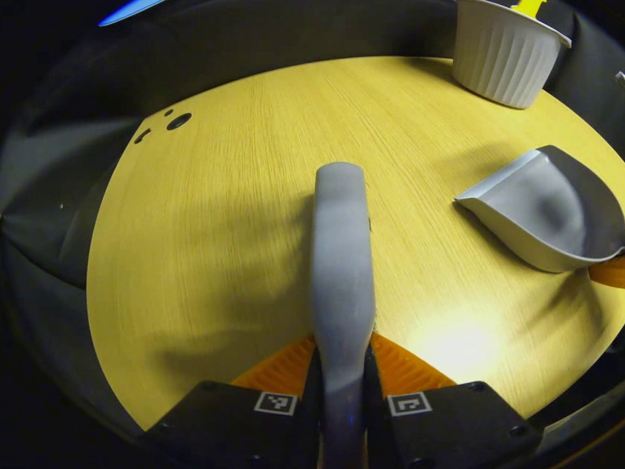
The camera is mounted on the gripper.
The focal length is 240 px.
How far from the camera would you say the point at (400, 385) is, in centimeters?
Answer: 7.9 cm
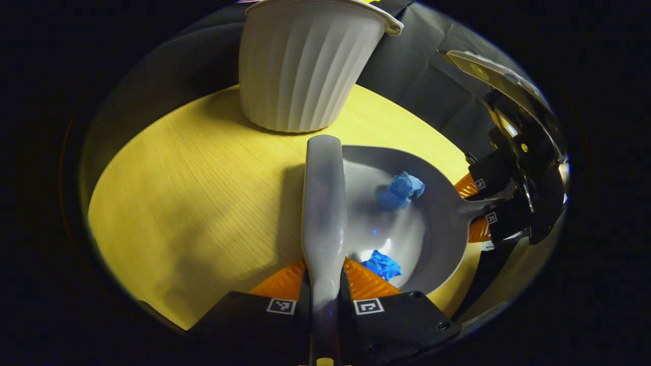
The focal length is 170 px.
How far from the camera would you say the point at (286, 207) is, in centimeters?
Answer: 17.2 cm
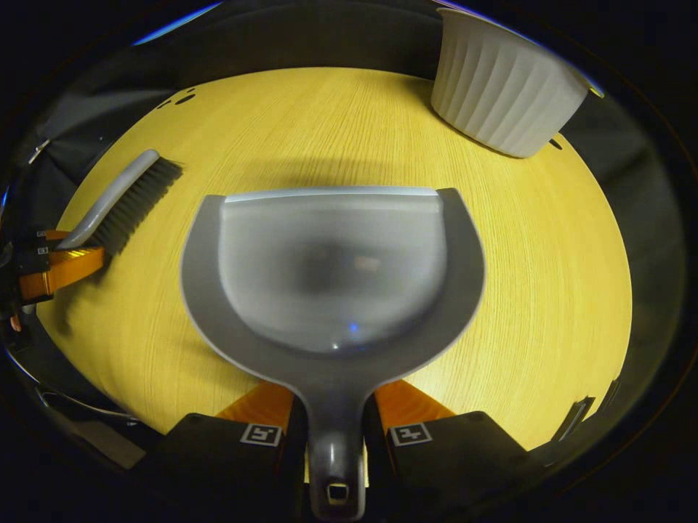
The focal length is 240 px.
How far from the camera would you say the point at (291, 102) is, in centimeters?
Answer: 24.7 cm
